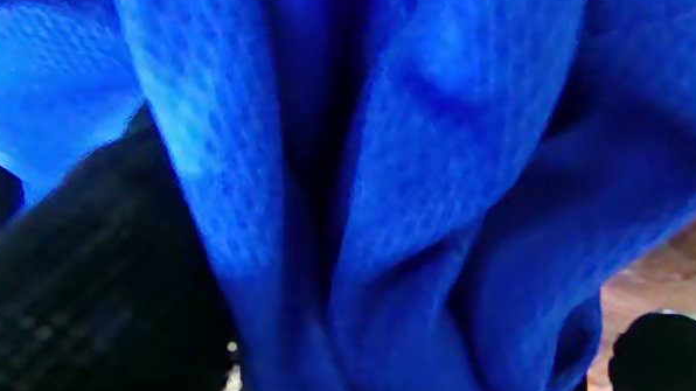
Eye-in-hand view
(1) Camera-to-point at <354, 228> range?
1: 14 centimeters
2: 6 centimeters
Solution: 2: 6 centimeters
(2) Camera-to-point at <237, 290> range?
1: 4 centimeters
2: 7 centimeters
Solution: 2: 7 centimeters
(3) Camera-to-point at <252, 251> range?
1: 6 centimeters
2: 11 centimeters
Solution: 1: 6 centimeters
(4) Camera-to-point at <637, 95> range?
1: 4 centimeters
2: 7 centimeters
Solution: 2: 7 centimeters
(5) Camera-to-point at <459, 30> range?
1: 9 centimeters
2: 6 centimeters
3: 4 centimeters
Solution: 2: 6 centimeters
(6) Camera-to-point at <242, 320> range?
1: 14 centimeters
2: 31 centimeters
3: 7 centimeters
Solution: 3: 7 centimeters
